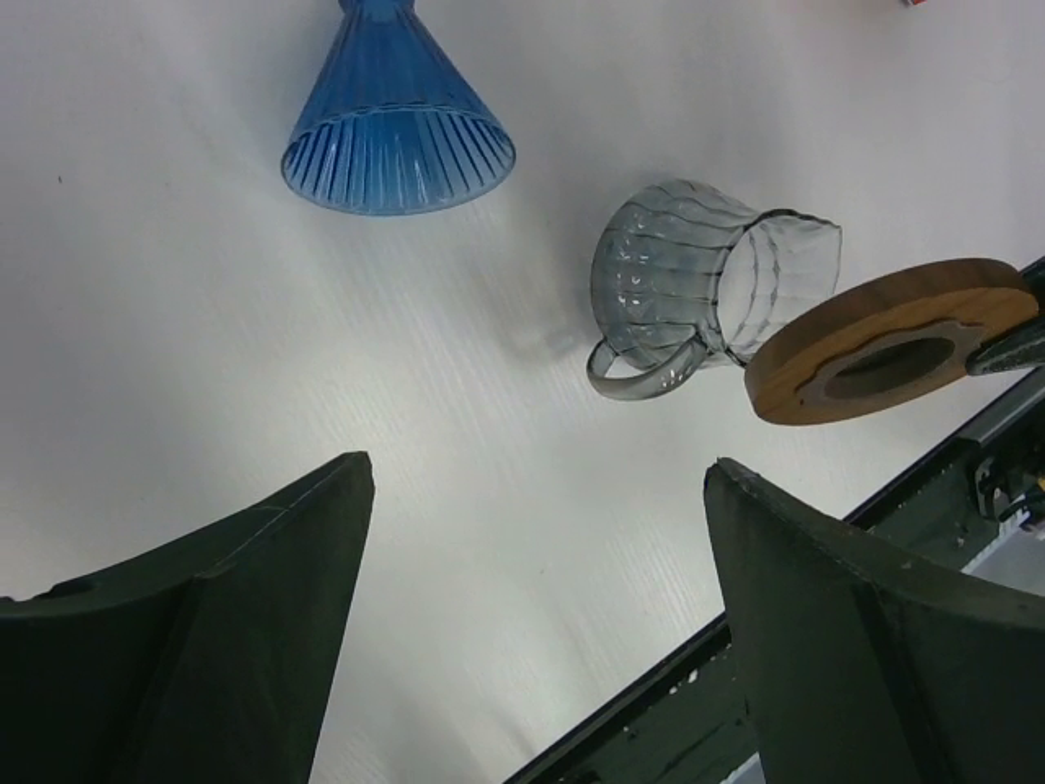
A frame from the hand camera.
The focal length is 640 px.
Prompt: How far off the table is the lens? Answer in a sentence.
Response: The lens's height over the table is 12.4 inches.

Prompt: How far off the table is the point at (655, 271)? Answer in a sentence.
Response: The point at (655, 271) is 1.4 inches above the table.

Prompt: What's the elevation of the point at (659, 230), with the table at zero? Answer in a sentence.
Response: Measured up from the table, the point at (659, 230) is at 1.0 inches.

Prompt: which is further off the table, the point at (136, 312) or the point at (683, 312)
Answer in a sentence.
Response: The one that's higher is the point at (683, 312).

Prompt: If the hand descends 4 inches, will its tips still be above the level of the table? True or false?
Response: true

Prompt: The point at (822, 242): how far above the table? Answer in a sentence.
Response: Measured up from the table, the point at (822, 242) is at 3.3 inches.

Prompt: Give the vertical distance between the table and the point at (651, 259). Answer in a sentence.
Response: Measured up from the table, the point at (651, 259) is at 1.1 inches.

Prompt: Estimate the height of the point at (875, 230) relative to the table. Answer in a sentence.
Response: Relative to the table, the height of the point at (875, 230) is 0.0 inches.

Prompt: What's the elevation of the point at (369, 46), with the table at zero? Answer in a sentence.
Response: Measured up from the table, the point at (369, 46) is at 1.4 inches.

